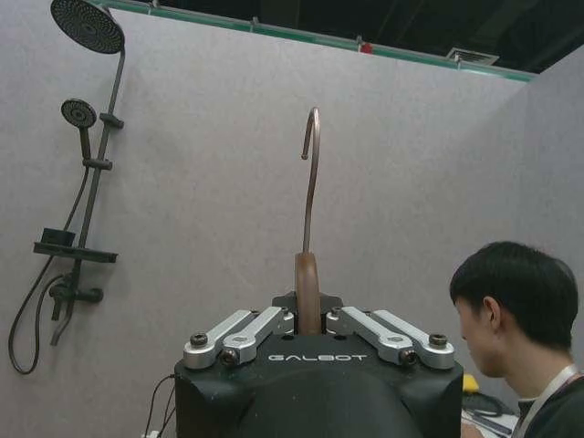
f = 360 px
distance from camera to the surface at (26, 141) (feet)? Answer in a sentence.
It's roughly 5 feet from the lens.
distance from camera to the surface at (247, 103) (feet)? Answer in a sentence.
It's roughly 5 feet from the lens.
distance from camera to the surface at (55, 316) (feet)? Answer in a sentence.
It's roughly 4 feet from the lens.
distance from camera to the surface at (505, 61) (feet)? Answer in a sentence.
It's roughly 15 feet from the lens.
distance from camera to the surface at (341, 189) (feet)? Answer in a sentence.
It's roughly 5 feet from the lens.
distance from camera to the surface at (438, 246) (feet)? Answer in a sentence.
It's roughly 5 feet from the lens.
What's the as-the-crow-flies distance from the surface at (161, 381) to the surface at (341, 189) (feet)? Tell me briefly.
roughly 3 feet
